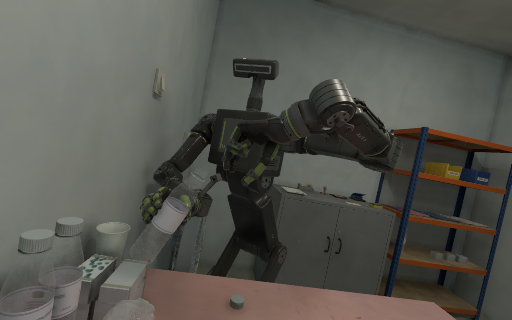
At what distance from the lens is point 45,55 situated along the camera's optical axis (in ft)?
1.177

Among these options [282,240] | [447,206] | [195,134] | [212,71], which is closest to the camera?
[195,134]

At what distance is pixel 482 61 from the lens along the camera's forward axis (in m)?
2.481

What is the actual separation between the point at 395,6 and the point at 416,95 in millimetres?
856

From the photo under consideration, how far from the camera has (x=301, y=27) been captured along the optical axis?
2229mm

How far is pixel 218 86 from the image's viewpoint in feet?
7.133

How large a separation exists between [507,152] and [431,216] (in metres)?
0.919

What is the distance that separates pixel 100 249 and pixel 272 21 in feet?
7.398

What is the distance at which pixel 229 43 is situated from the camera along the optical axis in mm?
2160

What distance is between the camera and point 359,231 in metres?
1.894

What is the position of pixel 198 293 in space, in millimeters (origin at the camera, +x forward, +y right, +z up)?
(633, -151, -351)

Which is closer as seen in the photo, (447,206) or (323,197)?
(323,197)

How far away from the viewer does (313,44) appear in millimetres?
2254

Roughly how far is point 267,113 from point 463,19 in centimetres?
238.7

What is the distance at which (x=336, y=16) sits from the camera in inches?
89.07

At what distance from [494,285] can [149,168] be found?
3.177 metres

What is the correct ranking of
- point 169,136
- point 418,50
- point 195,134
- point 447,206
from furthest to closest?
point 447,206 → point 418,50 → point 169,136 → point 195,134

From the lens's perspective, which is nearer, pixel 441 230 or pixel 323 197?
pixel 323 197

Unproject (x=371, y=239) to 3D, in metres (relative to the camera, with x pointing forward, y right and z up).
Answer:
(1.911, 0.915, -0.630)

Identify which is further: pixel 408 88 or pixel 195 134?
pixel 408 88

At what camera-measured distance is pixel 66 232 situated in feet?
1.234

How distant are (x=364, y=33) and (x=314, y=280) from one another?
2.267 m

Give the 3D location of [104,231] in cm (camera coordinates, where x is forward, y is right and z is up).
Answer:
(60.1, -37.8, -17.8)
